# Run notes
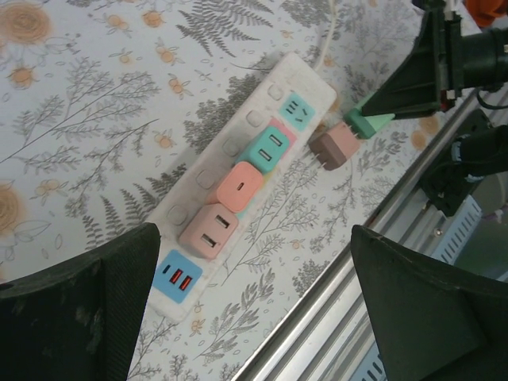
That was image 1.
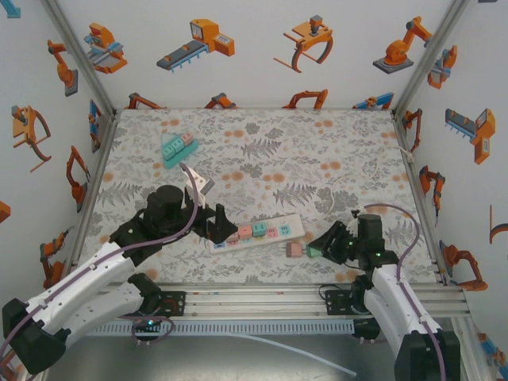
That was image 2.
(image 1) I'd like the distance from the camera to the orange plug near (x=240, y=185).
10.1 inches
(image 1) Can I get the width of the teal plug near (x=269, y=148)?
1.1 inches
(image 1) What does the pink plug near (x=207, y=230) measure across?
1.6 inches
